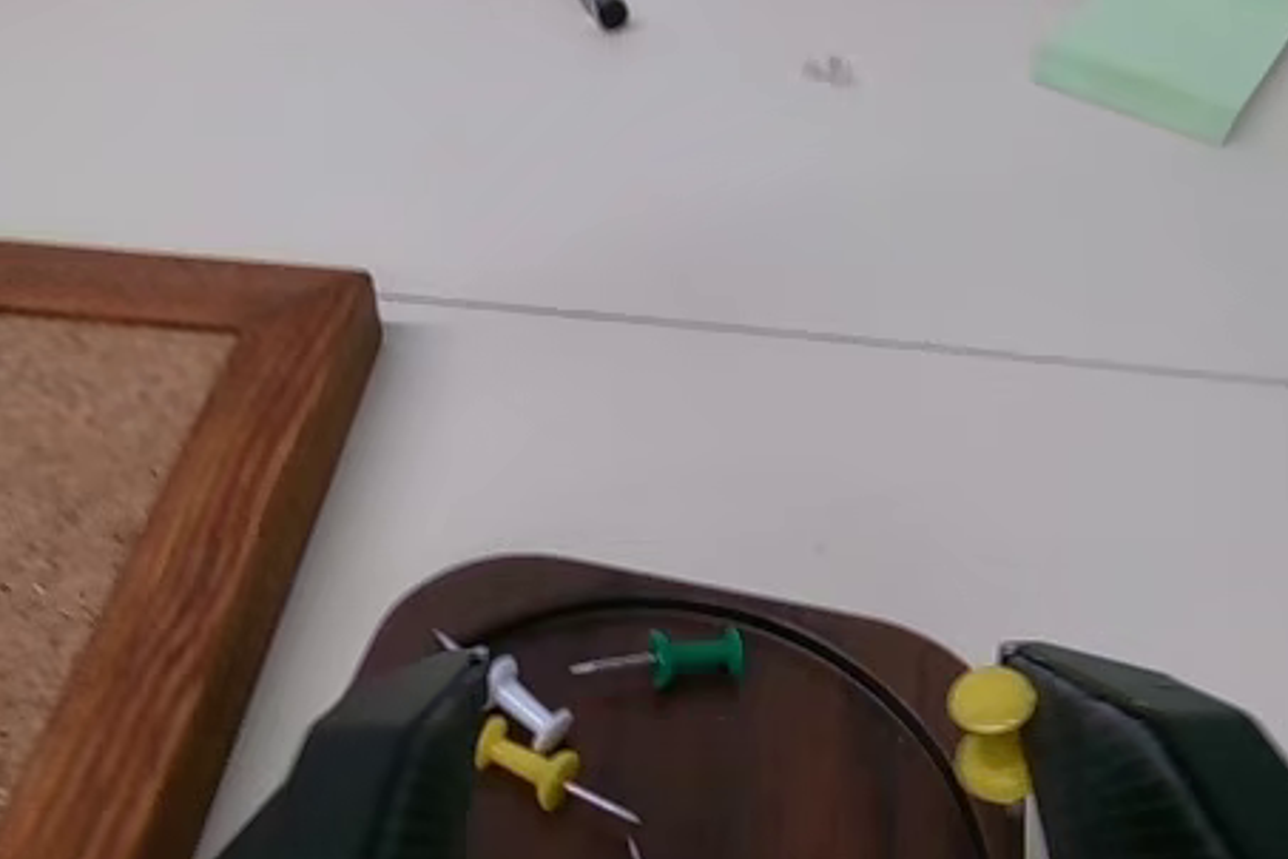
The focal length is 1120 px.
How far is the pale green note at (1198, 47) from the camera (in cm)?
28.6
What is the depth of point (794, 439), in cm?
20.2
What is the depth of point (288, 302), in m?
0.193
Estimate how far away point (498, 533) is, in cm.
18.4
